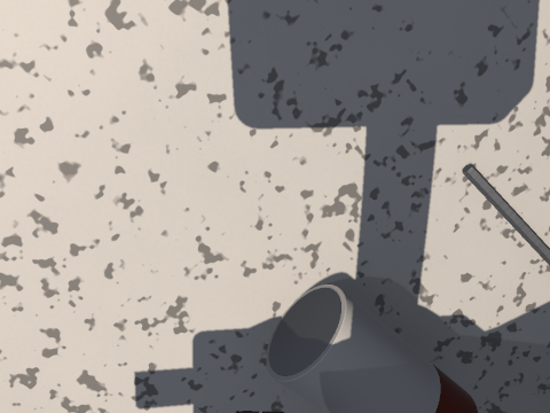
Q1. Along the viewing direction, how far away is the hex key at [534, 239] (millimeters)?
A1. 157

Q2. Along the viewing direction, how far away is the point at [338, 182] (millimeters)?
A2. 143

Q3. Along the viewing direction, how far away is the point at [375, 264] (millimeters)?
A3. 152

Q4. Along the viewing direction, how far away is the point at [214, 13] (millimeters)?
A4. 125

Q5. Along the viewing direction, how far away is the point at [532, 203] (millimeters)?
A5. 157

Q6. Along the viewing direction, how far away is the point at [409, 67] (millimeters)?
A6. 138

